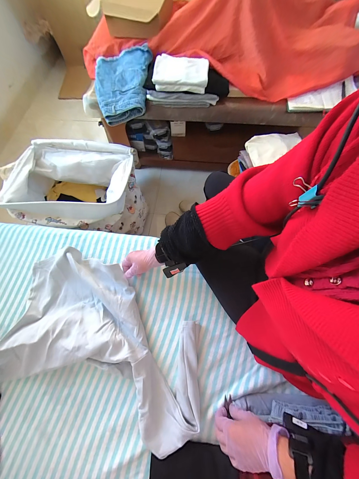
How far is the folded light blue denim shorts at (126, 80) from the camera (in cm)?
85.7
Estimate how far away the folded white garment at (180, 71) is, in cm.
77.1
